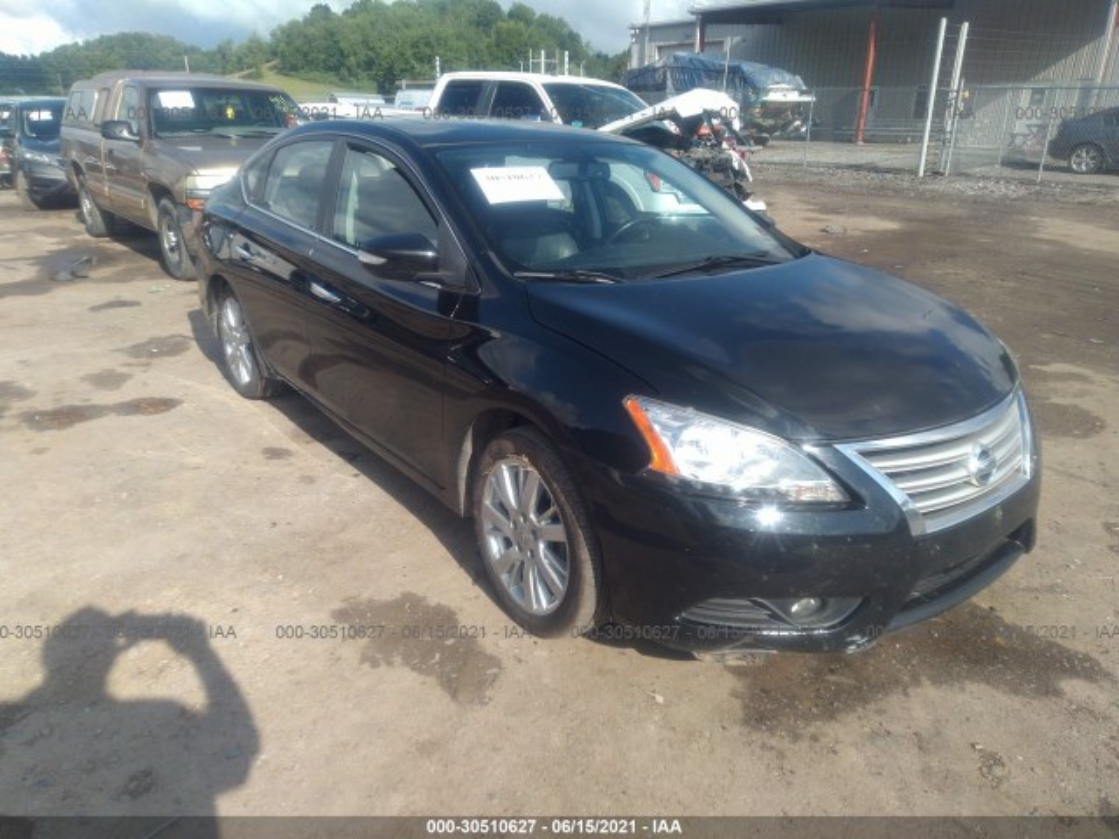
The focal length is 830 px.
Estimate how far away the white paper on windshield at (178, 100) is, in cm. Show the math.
Edges: (158, 99), (193, 99)
Real size ≈ 36.2 cm
Size in the image = 193 - 158 = 35 px
Distance from the camera = focal length * real size / size in the image = 830 * 36.2 / 35 = 858.5 cm
